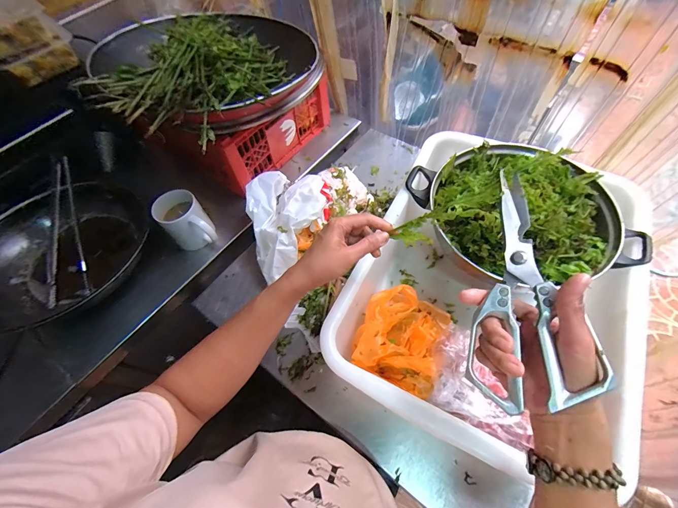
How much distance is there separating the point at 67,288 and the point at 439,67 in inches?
31.12

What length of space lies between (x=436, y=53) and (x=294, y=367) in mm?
593

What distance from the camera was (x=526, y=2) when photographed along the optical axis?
16.33 inches

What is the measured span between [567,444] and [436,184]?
1.239 feet

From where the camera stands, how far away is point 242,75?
0.508m

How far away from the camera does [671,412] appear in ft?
1.683

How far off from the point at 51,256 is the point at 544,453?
0.796 m

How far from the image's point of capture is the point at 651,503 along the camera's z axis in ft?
3.286

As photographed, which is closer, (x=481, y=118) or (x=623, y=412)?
(x=623, y=412)

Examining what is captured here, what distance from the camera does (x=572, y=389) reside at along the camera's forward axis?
0.243 meters

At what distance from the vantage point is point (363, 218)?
37.2 cm

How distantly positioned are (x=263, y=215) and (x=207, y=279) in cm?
18.9

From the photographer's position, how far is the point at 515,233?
11.68 inches

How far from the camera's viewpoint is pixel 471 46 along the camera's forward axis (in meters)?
0.497

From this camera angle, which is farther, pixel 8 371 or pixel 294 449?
pixel 8 371

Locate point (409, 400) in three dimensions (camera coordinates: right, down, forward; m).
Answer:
(0.081, 0.168, 0.358)

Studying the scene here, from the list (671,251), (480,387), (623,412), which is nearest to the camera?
(480,387)

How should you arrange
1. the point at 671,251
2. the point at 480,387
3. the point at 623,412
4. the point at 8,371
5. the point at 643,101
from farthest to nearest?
the point at 671,251 → the point at 8,371 → the point at 643,101 → the point at 623,412 → the point at 480,387

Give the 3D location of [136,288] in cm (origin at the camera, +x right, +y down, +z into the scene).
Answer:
(-37.3, 6.3, 57.6)

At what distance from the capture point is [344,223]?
368 mm

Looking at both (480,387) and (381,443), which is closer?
(480,387)

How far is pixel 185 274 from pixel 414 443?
19.18 inches

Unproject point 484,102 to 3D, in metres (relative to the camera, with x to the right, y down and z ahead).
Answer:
(0.264, -0.275, 0.566)
